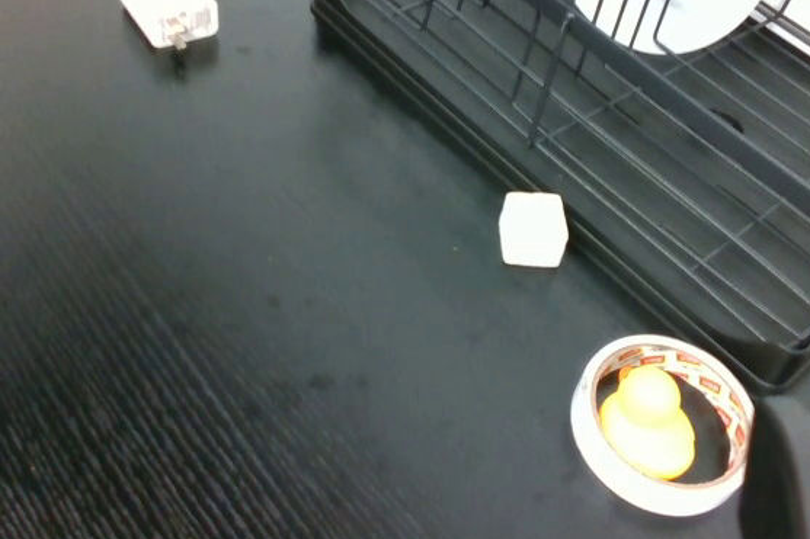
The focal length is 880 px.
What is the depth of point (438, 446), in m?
0.45
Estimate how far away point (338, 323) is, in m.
0.48
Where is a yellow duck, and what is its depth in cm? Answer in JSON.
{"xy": [647, 429], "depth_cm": 44.7}
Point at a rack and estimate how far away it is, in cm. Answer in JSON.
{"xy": [748, 189], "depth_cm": 60.7}
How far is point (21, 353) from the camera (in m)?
0.43
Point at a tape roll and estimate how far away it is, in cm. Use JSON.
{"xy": [660, 497], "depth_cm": 44.0}
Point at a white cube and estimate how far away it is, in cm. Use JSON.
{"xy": [531, 225], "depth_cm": 52.0}
